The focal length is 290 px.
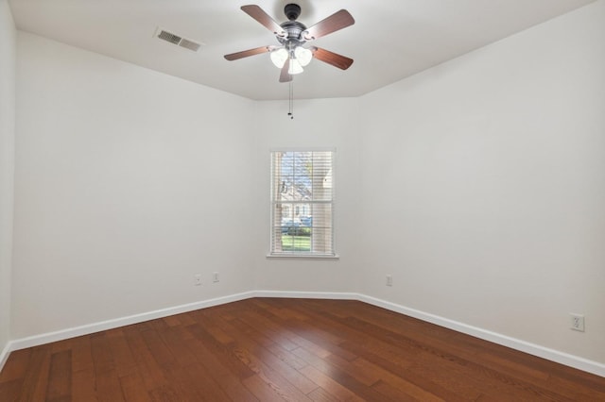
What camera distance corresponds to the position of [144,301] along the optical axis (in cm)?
320

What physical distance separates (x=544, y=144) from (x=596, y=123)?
0.33m

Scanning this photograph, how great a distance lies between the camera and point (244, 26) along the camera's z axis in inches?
97.0

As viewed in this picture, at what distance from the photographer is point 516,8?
7.37 ft

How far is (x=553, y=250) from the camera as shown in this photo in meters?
2.41

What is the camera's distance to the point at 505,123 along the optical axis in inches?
106

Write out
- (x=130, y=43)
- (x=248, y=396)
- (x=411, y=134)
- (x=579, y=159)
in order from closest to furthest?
(x=248, y=396) → (x=579, y=159) → (x=130, y=43) → (x=411, y=134)

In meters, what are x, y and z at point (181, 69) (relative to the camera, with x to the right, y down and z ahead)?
(-1.36, -1.48, 3.25)

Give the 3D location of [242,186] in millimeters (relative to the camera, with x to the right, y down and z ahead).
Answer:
(-835, -204, 4031)

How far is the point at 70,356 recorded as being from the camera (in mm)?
2445

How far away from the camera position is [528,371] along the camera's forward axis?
223 centimetres

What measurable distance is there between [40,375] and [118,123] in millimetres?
2306

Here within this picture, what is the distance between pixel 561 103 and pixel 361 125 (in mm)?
2106

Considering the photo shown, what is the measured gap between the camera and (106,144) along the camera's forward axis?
9.80 ft

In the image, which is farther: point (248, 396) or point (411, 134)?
point (411, 134)

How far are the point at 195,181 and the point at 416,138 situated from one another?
2.74 m

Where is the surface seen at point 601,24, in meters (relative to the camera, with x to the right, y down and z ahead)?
(2.24, -1.33, 2.17)

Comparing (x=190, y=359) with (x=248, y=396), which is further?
(x=190, y=359)

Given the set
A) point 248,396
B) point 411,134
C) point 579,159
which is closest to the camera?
point 248,396

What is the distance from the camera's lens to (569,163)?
2.33 meters

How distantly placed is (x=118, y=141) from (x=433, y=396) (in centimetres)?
360

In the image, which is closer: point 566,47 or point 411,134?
point 566,47

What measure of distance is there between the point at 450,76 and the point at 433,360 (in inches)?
109
